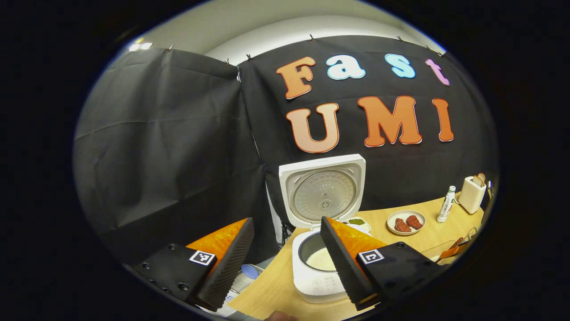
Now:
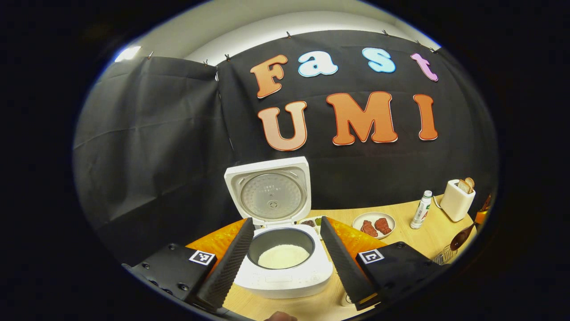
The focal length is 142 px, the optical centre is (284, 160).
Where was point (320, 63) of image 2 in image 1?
[348, 67]
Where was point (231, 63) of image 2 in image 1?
[254, 64]
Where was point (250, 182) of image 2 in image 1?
[306, 180]
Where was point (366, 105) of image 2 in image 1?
[394, 108]
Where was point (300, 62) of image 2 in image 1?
[328, 65]
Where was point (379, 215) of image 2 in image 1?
[409, 212]
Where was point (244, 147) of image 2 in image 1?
[270, 149]
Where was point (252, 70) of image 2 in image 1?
[278, 71]
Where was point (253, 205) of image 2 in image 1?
[304, 206]
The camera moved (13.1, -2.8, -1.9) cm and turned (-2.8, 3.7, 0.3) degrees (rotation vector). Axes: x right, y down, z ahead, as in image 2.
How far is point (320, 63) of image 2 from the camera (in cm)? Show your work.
Same point in image 1: (348, 67)
Lens distortion: too large to triangulate
Estimated depth ≈ 60.9 cm
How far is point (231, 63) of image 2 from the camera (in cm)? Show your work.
Same point in image 1: (254, 64)
Lens distortion: too large to triangulate
Estimated depth ≈ 86.0 cm
